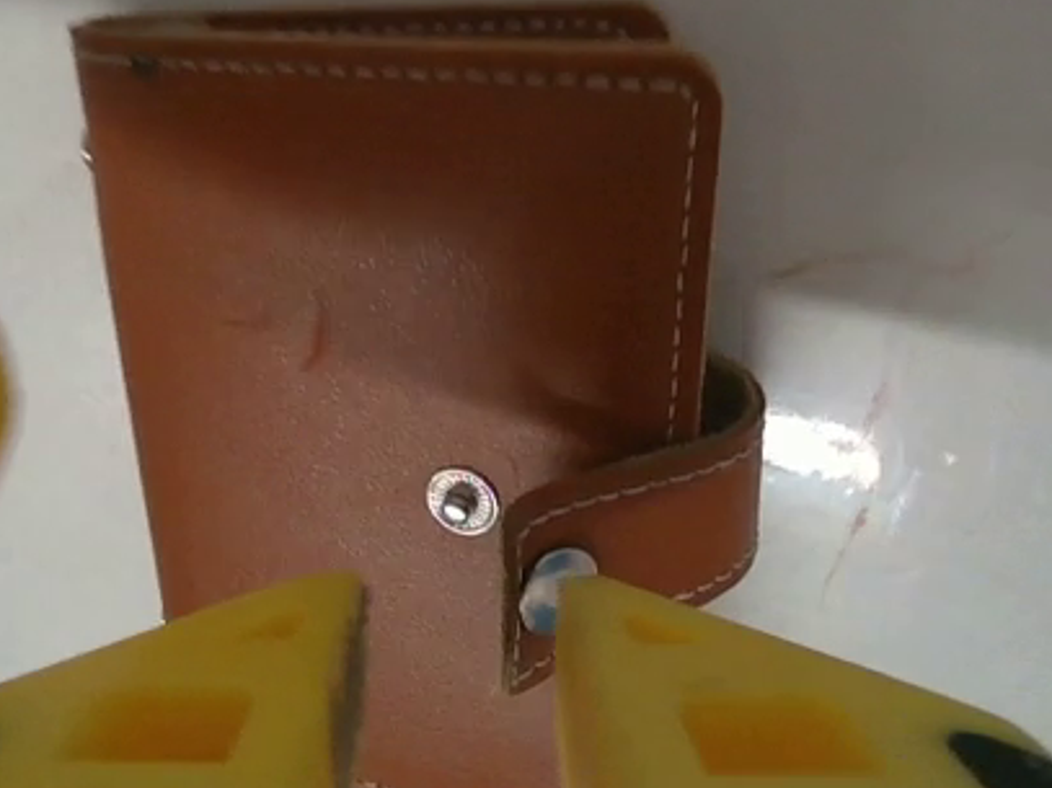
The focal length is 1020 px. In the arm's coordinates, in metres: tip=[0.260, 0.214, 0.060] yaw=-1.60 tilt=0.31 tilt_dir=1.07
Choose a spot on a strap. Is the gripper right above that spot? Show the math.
Strap: pixel (668, 518)
Going straight down, the gripper lands at: (491, 555)
Gap right in the picture ≈ 0.017 m
Gap up in the picture ≈ 0.001 m
Picture right, in the arm's axes = (cos(yaw), sin(yaw)) = (cos(-1.60), sin(-1.60)) = (-0.029, -1.000)
Picture up, in the arm's axes = (-sin(yaw), cos(yaw)) = (1.000, -0.029)
Move = gap right × picture right + gap up × picture up = 0.017 × (-0.029, -1.000) + 0.001 × (1.000, -0.029) = (0.001, -0.017) m
Goal = tip + move = (0.260, 0.214) + (0.001, -0.017) = (0.261, 0.197) m
Length of the move = √(0.001² + (-0.017)²) = 0.017 m
Lined up (within 0.02 m)? 0.017 < 0.02, so yes
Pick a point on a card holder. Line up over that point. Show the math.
Card holder: pixel (409, 233)
Going straight down, the gripper lands at: (491, 555)
Gap right in the picture ≈ -0.014 m
Gap up in the picture ≈ 0.029 m
Picture right, in the arm's axes = (cos(yaw), sin(yaw)) = (cos(-1.60), sin(-1.60)) = (-0.029, -1.000)
Picture up, in the arm's axes = (-sin(yaw), cos(yaw)) = (1.000, -0.029)
Move = gap right × picture right + gap up × picture up = -0.014 × (-0.029, -1.000) + 0.029 × (1.000, -0.029) = (0.029, 0.013) m
Goal = tip + move = (0.260, 0.214) + (0.029, 0.013) = (0.289, 0.227) m
Length of the move = √(0.029² + 0.013²) = 0.032 m
Lined up before the move (within 0.02 m)? 0.032 ≥ 0.02, so no
